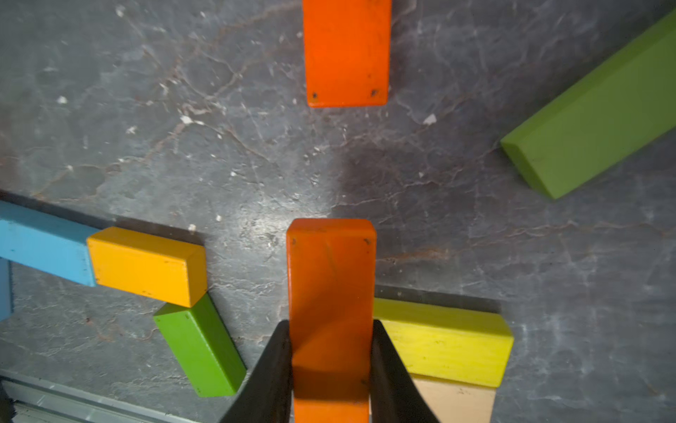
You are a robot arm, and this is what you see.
Tell me the actual length of the yellow block at (146, 265). Answer: ~64 mm
which of the yellow block at (146, 265) and the lime green block at (597, 143) does the camera see from farther away Answer: The yellow block
distance from camera to the orange block at (329, 245)? Answer: ~84 mm
Please give distance of the orange block at (329, 245) from the yellow block at (146, 265). Answer: ~109 mm
